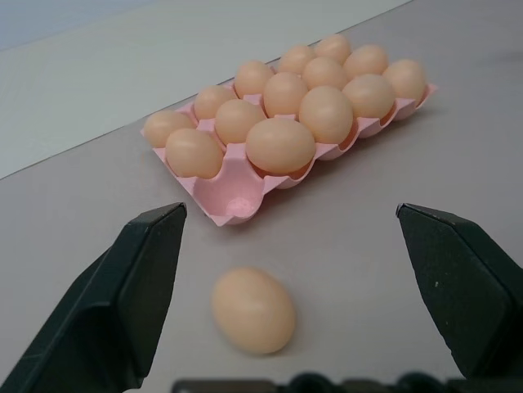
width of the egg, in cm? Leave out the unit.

3.8

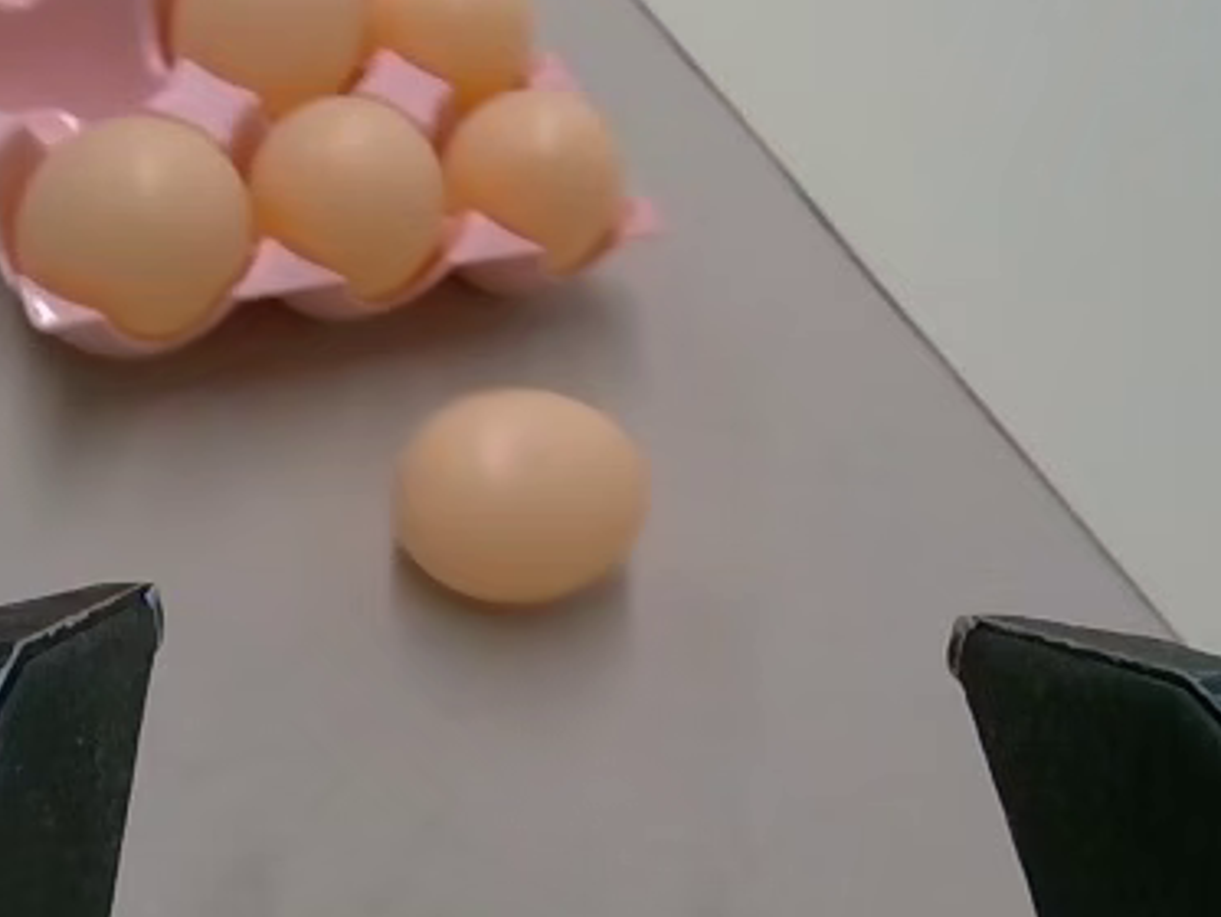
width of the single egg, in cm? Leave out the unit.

4.6

